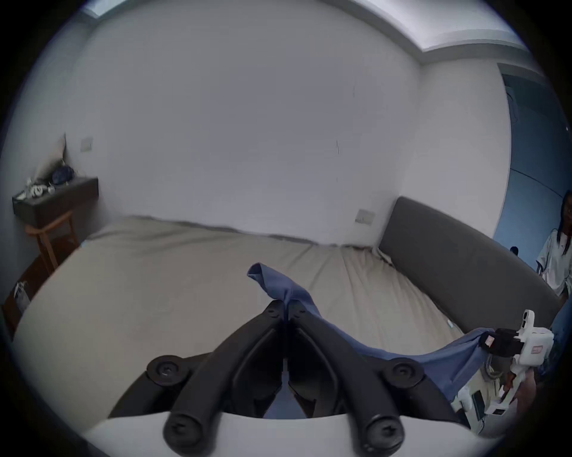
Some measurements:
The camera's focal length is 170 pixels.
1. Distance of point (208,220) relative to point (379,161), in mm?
1236 mm
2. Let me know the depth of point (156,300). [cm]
41.9 cm
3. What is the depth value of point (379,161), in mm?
1035 mm
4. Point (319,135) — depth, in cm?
90.5 cm
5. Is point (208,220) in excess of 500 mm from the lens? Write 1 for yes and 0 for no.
1
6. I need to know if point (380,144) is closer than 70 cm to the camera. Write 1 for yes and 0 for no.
0
